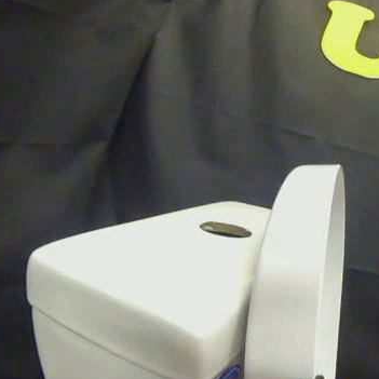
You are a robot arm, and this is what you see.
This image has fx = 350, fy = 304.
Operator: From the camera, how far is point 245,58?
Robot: Depth: 98.5 cm.
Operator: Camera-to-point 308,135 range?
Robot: 92.9 cm.
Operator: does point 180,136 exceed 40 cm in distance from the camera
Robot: Yes.
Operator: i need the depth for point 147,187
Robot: About 98.9 cm from the camera.
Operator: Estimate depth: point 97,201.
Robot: The depth is 97.8 cm.
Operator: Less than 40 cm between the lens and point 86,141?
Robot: No.
